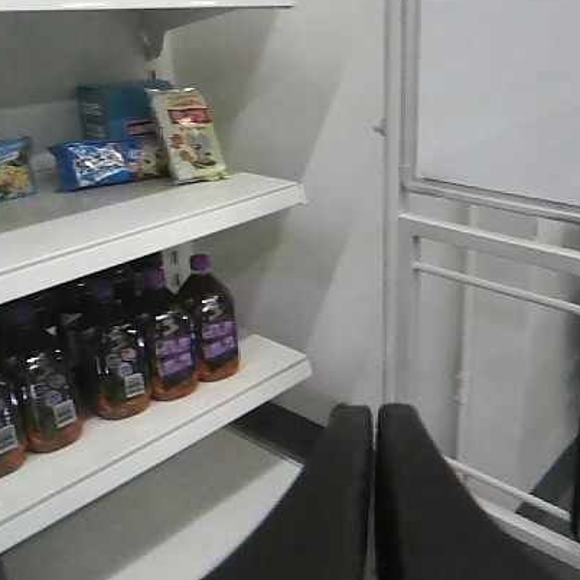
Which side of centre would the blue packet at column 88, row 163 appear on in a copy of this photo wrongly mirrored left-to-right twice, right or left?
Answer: left
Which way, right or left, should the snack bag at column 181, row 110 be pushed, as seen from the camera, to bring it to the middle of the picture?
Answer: right
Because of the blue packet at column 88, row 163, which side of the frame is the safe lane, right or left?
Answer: right
